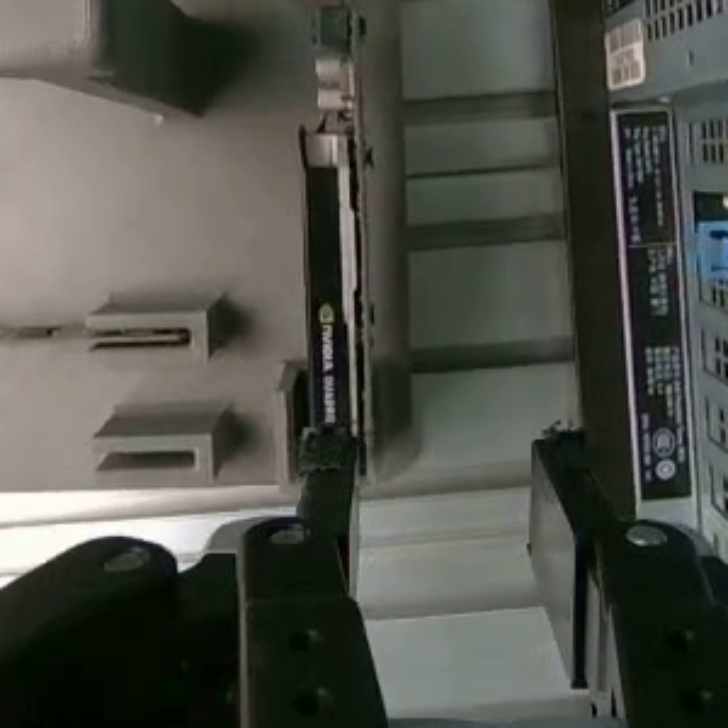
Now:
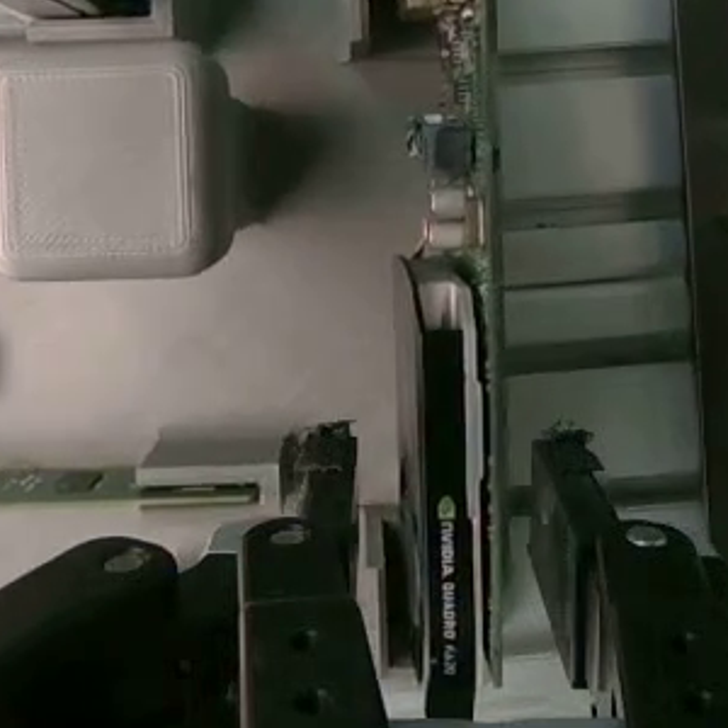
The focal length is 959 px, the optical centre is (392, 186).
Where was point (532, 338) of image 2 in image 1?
[431, 219]
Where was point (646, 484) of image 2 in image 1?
[530, 347]
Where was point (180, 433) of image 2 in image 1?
[126, 295]
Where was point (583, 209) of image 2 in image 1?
[475, 108]
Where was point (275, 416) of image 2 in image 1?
[206, 282]
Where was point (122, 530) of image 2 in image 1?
[77, 380]
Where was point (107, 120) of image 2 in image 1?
out of view
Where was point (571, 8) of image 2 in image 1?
out of view
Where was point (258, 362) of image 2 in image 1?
[194, 237]
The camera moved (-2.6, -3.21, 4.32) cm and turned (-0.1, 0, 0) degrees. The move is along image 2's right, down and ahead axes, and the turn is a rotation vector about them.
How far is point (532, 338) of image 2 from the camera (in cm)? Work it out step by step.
In image 1: (431, 219)
Lens distortion: small
Without the rotation = (431, 219) rotated by (0.1, 0, 0) degrees = (431, 217)
Disparity in y = 217 - 338 = -121 px
Pixels from centre = 217 - 186 = 31 px
Depth = (focal length * move down - pixels from centre * move ahead) / disparity = (959 * (-3.21) - 31 * 4.32) / (-121) = (-3078.39 - 133.92) / (-121) = -3212.31 / (-121) = 26.5 cm
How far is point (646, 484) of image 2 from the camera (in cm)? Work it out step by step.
In image 1: (530, 347)
Lens distortion: small
Without the rotation = (530, 347) rotated by (0.1, 0, 0) degrees = (530, 345)
Disparity in y = 345 - 484 = -139 px
Pixels from centre = 345 - 186 = 159 px
Depth = (focal length * move down - pixels from centre * move ahead) / disparity = (959 * (-3.21) - 159 * 4.32) / (-139) = (-3078.39 - 686.88) / (-139) = -3765.27 / (-139) = 27.1 cm
